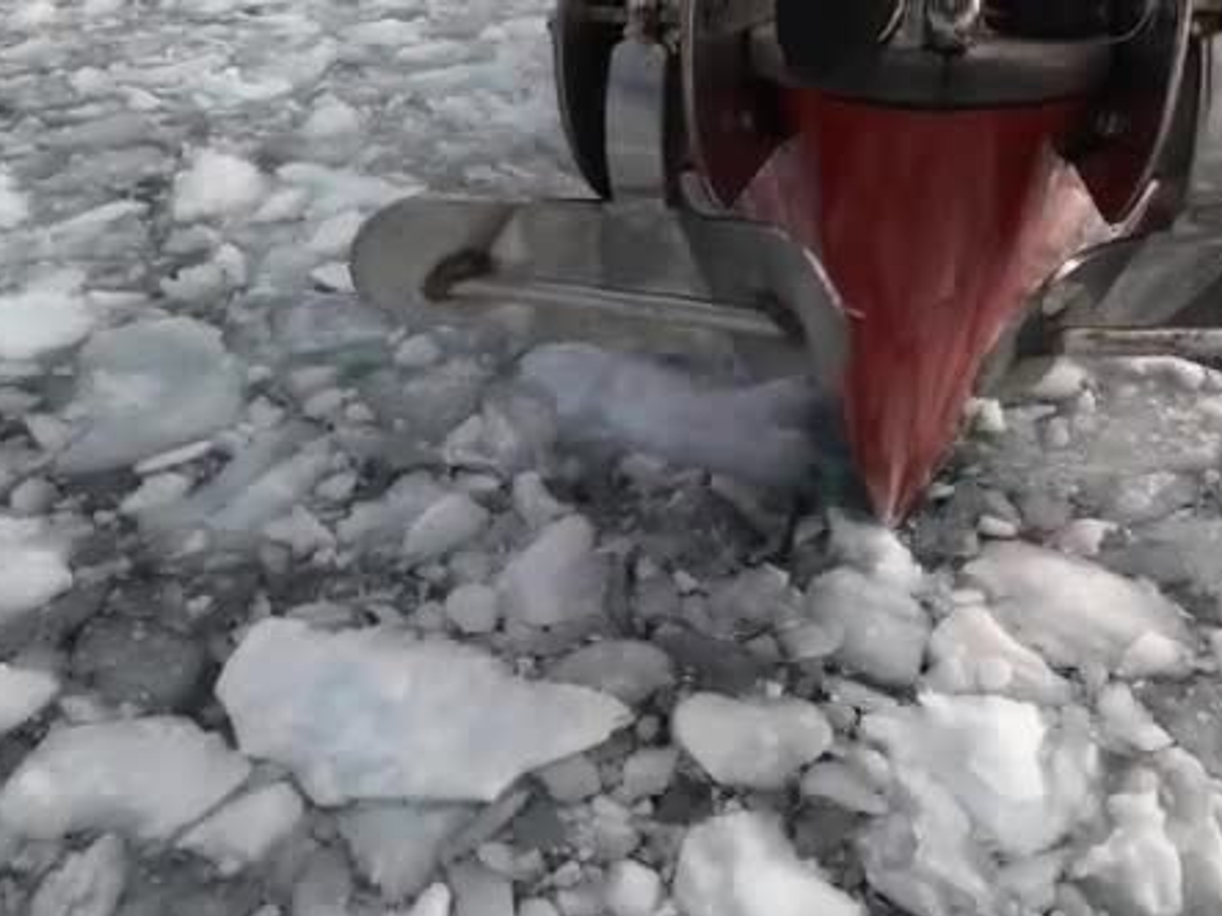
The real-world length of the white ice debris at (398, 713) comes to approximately 2.0 feet.
